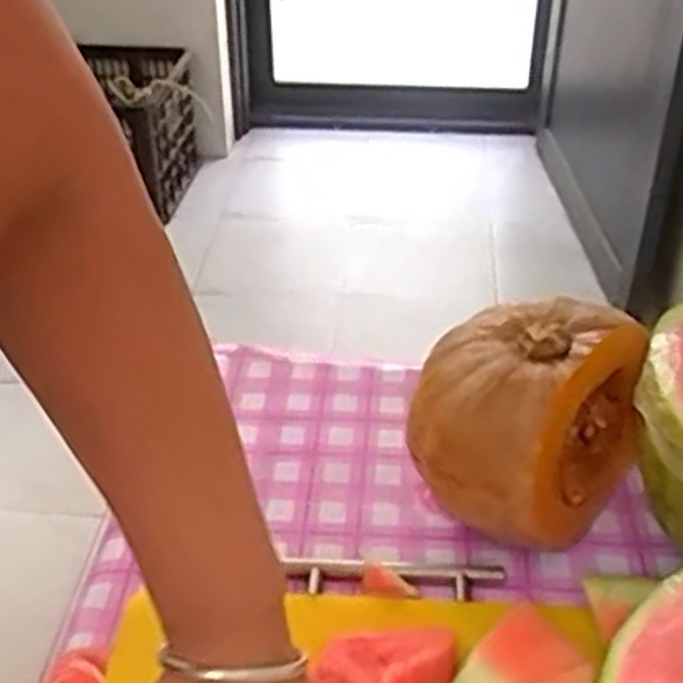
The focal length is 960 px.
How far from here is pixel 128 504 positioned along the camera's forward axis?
0.413 metres

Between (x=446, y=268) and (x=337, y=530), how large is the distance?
53.72 inches

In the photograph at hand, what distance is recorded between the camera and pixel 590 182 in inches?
78.45

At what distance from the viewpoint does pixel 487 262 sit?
6.555 feet

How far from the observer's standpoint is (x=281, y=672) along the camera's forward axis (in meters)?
0.418

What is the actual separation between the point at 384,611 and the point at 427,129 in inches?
77.44

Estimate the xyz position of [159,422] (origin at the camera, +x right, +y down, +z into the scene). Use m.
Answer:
(-0.077, 0.034, 0.403)

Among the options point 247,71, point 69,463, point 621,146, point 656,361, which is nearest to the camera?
point 656,361

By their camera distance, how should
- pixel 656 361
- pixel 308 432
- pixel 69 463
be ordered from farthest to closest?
1. pixel 69 463
2. pixel 308 432
3. pixel 656 361

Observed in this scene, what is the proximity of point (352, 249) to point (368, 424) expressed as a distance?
1357mm

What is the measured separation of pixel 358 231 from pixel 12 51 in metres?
1.819

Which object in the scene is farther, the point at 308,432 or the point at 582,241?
the point at 582,241

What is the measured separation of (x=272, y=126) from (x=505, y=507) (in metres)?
2.051

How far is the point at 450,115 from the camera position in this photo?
2473mm

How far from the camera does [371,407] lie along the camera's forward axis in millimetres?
783

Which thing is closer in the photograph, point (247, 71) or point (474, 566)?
point (474, 566)

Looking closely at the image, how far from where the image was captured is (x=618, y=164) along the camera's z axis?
1.865 metres

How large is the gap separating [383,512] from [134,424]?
32.6 centimetres

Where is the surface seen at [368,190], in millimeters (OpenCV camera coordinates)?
(65, -364, 2296)

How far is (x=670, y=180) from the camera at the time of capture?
1.523 m

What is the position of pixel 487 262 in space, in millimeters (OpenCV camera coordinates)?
(303, -165, 1998)

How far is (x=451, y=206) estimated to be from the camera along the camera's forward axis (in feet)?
7.055

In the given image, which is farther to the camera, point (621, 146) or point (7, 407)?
point (621, 146)
